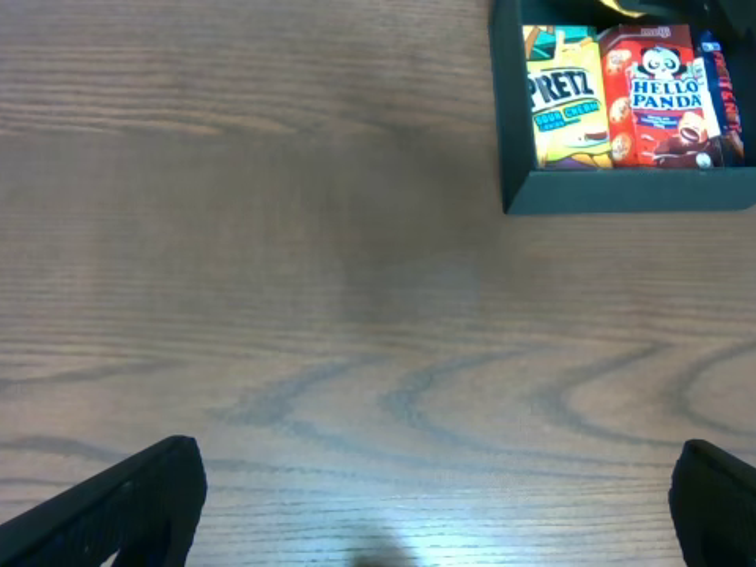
Prompt: What would it take, sideways and vertically, for the arm to point at the yellow packet at (561, 46)? Roughly is fine. Say it as you would aloud.
Response: Ten centimetres to the right and six centimetres up

